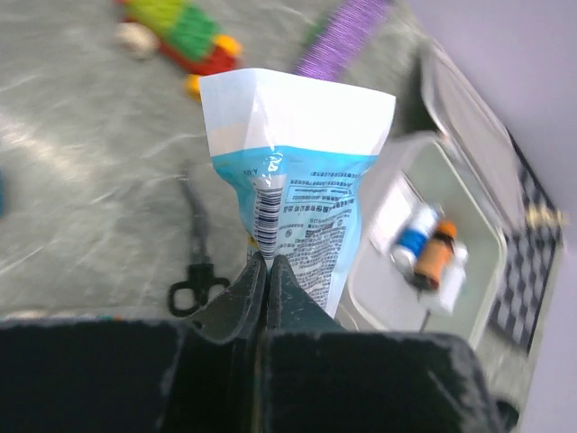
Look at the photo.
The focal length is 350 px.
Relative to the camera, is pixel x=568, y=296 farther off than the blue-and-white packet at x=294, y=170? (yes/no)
Yes
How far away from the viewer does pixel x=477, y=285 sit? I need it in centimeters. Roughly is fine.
49 cm
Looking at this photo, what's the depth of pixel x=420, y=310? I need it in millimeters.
507 mm
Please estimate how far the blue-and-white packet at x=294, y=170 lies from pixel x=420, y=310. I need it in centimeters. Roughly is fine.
44 cm
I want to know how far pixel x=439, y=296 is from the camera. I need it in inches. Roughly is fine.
19 in
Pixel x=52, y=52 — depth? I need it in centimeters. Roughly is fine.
27 cm
